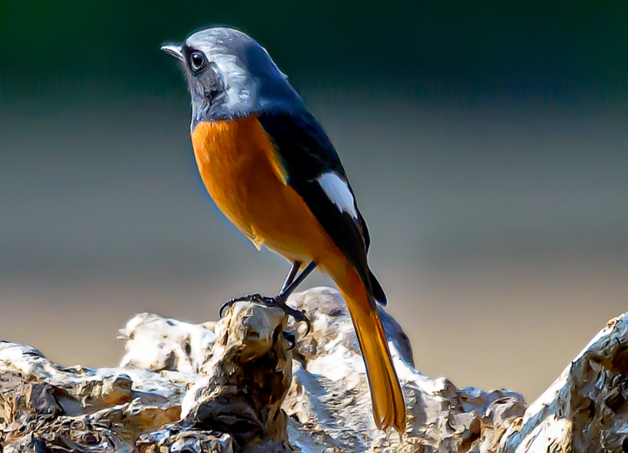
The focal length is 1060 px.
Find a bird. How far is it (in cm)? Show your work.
Pixel: (284, 189)
Edges: (201, 30), (404, 429)
Apparent size = sqrt((404 - 201)**2 + (429 - 30)**2) = 448 px
Actual size ~ 14.0 cm
Distance = focal length * actual size / apparent size = 1060 * 14.0 / 448 = 33.1 cm
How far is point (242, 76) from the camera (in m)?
0.330
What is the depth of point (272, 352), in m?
0.318
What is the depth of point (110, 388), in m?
0.331
